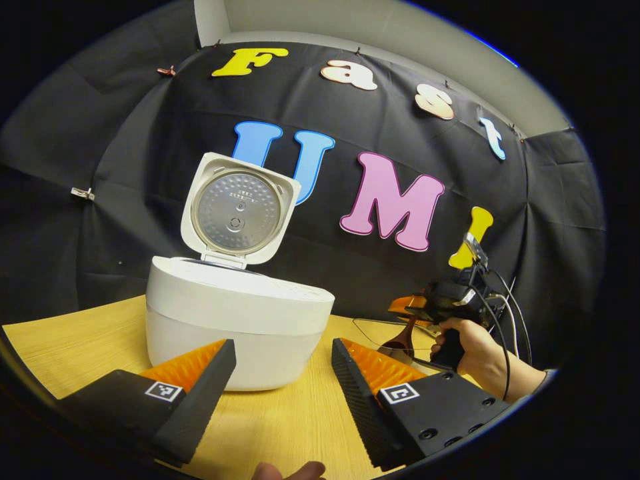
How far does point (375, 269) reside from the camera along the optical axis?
0.76 meters

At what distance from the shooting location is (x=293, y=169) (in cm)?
65.4

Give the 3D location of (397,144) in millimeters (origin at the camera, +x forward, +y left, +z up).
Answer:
(670, -292, 389)

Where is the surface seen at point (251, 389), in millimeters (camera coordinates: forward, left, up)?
(211, 83, -230)

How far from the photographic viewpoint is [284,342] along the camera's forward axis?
8.71 inches

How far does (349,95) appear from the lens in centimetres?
63.5

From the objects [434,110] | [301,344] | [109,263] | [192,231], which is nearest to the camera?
[301,344]

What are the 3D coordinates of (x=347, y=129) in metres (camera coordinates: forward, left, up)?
(0.650, -0.112, 0.437)

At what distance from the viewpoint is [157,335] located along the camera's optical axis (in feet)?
0.51

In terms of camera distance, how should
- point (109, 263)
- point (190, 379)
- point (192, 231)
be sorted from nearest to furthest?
point (190, 379) < point (192, 231) < point (109, 263)

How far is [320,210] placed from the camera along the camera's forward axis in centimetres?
68.4

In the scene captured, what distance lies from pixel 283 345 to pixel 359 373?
156mm

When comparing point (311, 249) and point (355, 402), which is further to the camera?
point (311, 249)

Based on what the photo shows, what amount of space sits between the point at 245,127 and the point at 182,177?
310mm

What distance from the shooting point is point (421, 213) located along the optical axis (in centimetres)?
70.6

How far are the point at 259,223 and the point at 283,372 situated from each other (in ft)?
1.24

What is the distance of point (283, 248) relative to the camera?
2.314 ft

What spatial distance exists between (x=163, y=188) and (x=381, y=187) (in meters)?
0.79

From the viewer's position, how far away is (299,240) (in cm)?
70.2

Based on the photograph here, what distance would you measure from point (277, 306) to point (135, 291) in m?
0.81

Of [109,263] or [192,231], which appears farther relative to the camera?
[109,263]

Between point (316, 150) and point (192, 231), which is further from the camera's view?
point (316, 150)

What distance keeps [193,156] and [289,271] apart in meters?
0.60
